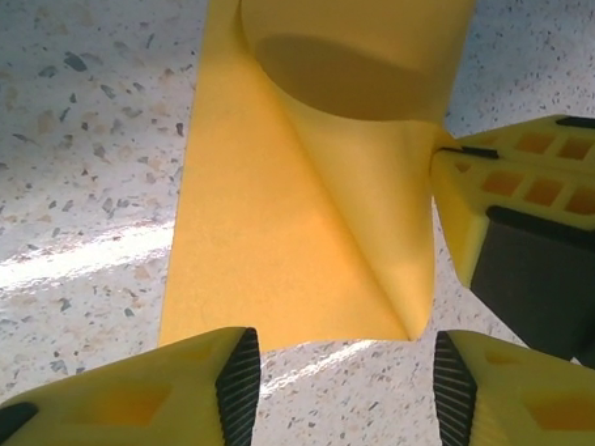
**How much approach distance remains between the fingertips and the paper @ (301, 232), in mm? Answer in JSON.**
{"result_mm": 73}

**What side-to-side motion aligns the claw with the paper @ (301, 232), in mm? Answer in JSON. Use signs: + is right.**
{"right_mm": -15}

